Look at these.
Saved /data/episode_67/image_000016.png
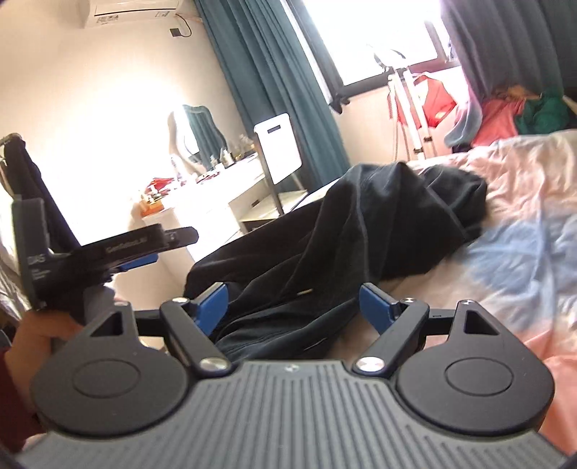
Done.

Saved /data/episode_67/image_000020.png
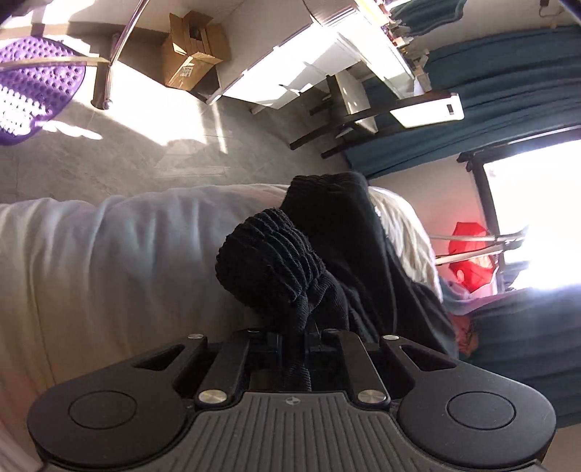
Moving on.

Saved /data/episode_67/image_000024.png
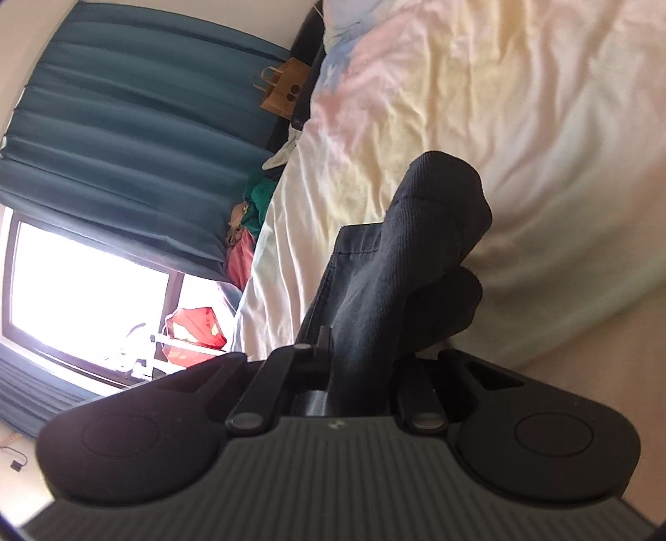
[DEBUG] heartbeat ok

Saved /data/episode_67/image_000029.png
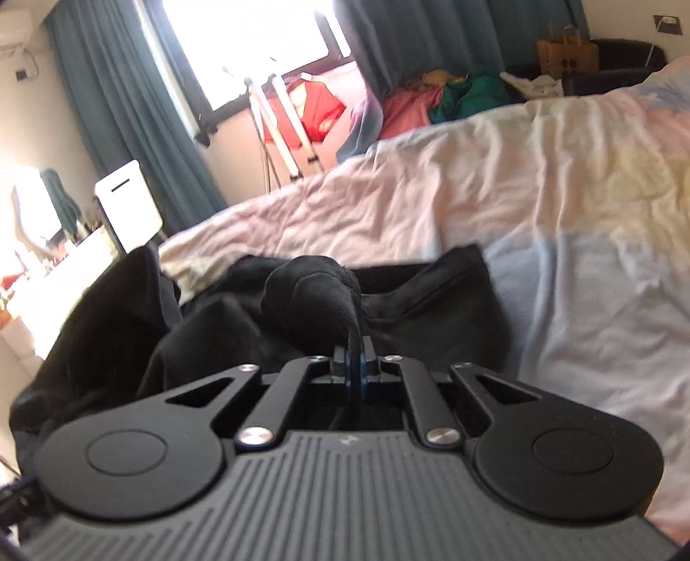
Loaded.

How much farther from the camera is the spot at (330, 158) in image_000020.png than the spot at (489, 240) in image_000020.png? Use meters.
0.58

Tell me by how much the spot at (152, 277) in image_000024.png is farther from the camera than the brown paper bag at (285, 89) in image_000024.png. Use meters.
0.27

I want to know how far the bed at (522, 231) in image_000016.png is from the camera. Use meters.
0.34

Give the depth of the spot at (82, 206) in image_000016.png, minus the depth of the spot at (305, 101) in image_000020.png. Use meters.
-0.49

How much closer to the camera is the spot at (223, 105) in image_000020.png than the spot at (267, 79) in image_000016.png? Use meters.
0.79

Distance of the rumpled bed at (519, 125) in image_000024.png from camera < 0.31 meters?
yes

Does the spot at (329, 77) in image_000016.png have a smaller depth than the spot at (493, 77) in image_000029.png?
no

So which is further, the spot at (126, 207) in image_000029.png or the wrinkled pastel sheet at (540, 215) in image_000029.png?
spot at (126, 207) in image_000029.png

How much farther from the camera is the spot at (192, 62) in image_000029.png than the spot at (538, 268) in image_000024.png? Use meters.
1.31

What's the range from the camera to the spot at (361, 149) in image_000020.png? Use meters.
1.83

